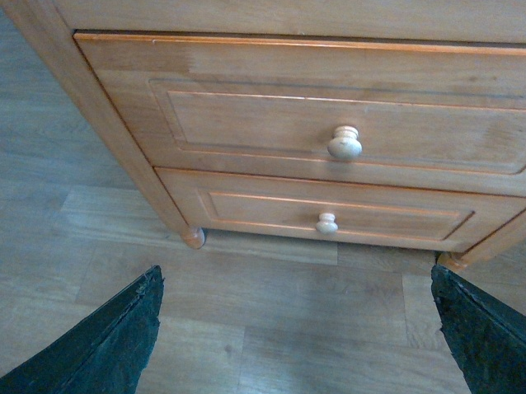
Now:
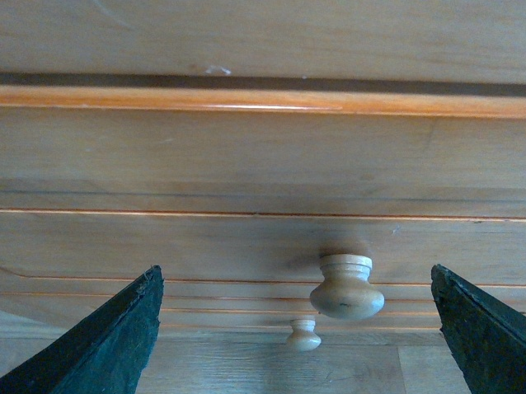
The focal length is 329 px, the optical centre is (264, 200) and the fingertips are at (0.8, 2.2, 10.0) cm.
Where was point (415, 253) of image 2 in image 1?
[379, 129]
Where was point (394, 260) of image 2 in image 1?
[369, 136]
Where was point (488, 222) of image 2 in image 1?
[404, 105]
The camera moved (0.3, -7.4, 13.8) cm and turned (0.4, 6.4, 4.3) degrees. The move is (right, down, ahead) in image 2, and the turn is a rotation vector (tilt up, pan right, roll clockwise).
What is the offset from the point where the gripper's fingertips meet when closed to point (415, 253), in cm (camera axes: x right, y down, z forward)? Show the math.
Match in image 1: (379, 129)
Lens distortion: small
With the camera's turn undone = (379, 129) rotated by (-0.4, -6.4, -4.3) degrees = (334, 127)
Shift in y = 127 - 253 = -126 px
Pixels from centre = 127 - 200 = -73 px
Depth = (focal length × move down - pixels from centre × move ahead) / shift = (329 × (-7.4) - (-73) × 13.8) / (-126) = (-2434.6 - (-1007.4)) / (-126) = -1427.2 / (-126) = 11.3 cm
Right of the camera = (x - centre x) × depth / focal length = (415 - 264) × 11.3 / 329 = 5.2 cm
Down from the camera = (y - centre y) × depth / focal length = (253 - 200) × 11.3 / 329 = 1.8 cm
Offset = (right, down, depth) - fingertips = (5.2, 1.8, 11.3) - (0.8, 2.2, 10.0) = (4.4, -0.4, 1.3) cm
Between the fingers? maybe
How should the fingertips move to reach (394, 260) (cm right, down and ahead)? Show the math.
Match in image 1: (369, 136)
Lens distortion: small
With the camera's turn undone = (369, 136) rotated by (-0.4, -6.4, -4.3) degrees = (325, 134)
Shift in y = 134 - 260 = -126 px
Pixels from centre = 134 - 200 = -66 px
Depth = (focal length × move down - pixels from centre × move ahead) / shift = (329 × (-7.4) - (-66) × 13.8) / (-126) = (-2434.6 - (-910.8)) / (-126) = -1523.8 / (-126) = 12.1 cm
Right of the camera = (x - centre x) × depth / focal length = (394 - 264) × 12.1 / 329 = 4.8 cm
Down from the camera = (y - centre y) × depth / focal length = (260 - 200) × 12.1 / 329 = 2.2 cm
Offset = (right, down, depth) - fingertips = (4.8, 2.2, 12.1) - (0.8, 2.2, 10.0) = (4.0, 0.0, 2.1) cm
Between the fingers? no
